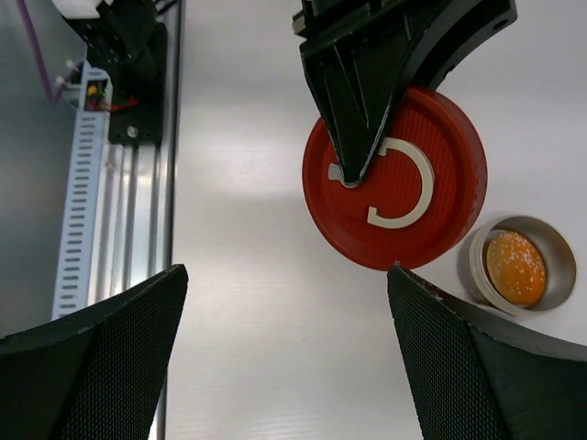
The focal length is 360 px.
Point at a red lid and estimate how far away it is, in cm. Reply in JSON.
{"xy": [433, 126], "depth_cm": 19.2}
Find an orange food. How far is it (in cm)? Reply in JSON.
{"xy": [515, 261], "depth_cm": 39.6}
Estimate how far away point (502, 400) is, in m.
0.069
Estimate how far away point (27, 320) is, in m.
0.416
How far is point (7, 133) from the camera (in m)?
0.484
